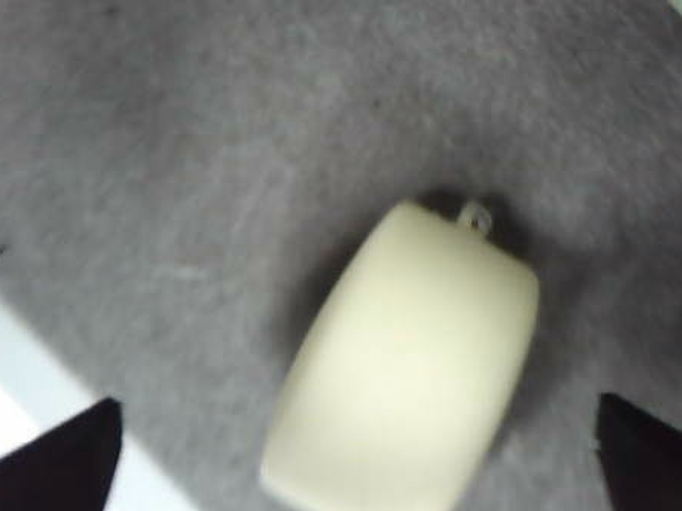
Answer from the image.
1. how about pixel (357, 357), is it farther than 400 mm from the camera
No.
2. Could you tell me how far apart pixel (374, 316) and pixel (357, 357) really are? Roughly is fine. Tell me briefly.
~10 mm
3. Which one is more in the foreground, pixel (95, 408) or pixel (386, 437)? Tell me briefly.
Pixel (95, 408).
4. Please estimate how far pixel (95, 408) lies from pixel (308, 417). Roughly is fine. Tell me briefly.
I'd say 53 mm.
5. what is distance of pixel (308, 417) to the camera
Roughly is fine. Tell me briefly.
It's 158 mm away.
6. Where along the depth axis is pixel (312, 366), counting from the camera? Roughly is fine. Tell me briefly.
160 mm, roughly.
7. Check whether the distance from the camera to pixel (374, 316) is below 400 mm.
Yes.
